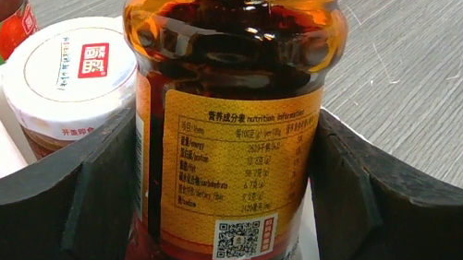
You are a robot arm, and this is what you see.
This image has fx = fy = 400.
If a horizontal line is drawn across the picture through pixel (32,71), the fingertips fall below it.
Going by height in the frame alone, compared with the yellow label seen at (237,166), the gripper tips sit higher.
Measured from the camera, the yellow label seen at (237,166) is 4.1 in away.
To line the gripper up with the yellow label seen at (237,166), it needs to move 0.2 in right.
